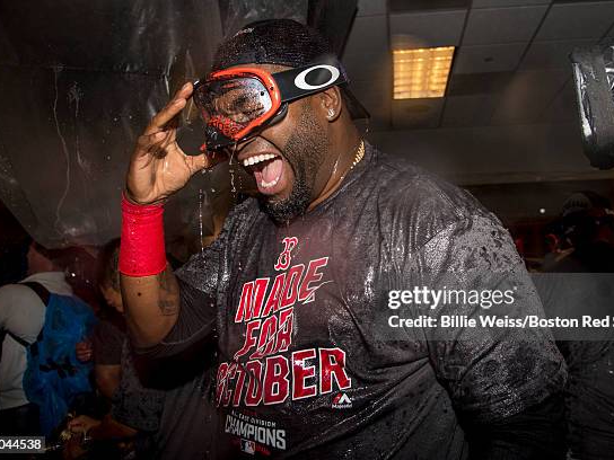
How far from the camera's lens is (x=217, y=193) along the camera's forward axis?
299cm

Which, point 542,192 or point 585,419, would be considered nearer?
point 585,419

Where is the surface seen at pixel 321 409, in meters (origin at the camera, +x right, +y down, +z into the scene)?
(0.05, 0.60, 1.60)

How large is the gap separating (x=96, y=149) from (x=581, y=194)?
3.71m

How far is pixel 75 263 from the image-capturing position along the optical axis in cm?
450

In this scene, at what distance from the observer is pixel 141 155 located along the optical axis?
75.0 inches

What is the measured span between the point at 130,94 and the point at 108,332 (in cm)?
180

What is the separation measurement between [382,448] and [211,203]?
1.94m

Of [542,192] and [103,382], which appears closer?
[103,382]

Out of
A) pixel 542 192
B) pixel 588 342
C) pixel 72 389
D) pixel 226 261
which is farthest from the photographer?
pixel 542 192

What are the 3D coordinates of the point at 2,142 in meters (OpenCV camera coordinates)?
(-1.68, -0.48, 2.67)

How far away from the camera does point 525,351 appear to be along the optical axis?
1.32 m

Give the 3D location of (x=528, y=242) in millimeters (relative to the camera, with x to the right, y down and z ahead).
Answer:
(4441, 260, 9541)

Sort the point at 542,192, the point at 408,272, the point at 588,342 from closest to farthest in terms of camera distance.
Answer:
the point at 408,272, the point at 588,342, the point at 542,192

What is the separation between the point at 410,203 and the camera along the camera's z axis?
157 cm

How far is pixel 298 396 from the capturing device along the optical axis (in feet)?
5.38

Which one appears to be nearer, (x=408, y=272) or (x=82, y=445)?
(x=408, y=272)

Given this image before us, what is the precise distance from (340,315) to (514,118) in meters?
9.09

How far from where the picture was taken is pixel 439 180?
5.35 ft

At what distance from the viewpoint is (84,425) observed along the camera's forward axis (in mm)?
3406

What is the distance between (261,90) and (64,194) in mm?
1620

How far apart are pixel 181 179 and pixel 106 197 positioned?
1.06 m

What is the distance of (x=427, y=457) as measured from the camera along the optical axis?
1.55 metres
